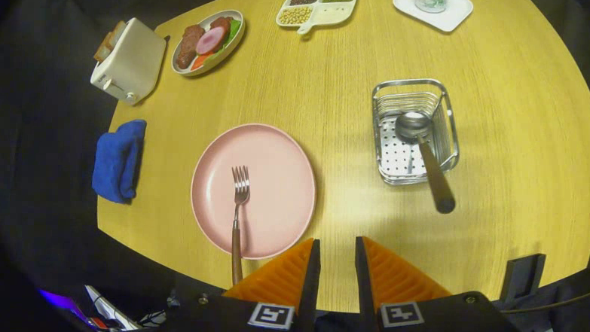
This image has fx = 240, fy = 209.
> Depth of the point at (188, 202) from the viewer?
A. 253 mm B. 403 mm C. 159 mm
B
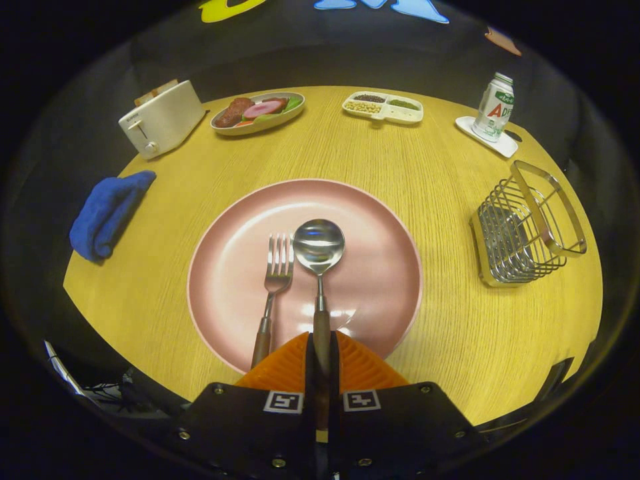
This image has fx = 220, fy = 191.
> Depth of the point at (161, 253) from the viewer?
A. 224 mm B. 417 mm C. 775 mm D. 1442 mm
A
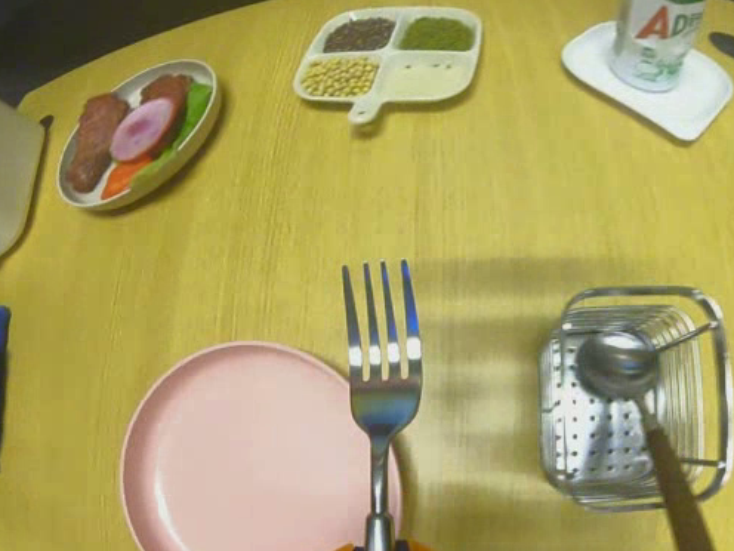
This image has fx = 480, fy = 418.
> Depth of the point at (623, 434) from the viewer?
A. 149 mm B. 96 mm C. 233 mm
C
